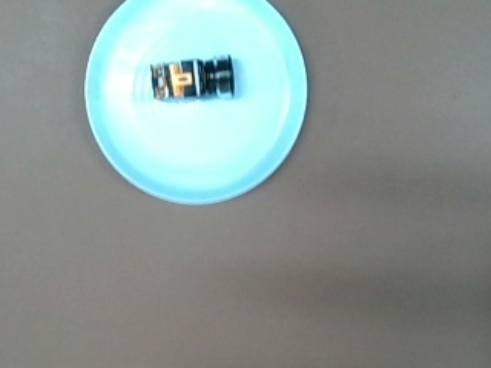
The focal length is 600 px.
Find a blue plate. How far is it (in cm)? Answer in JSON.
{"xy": [201, 151], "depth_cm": 51.5}
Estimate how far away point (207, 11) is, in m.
0.490
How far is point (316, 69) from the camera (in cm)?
50.4
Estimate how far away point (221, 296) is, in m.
0.546
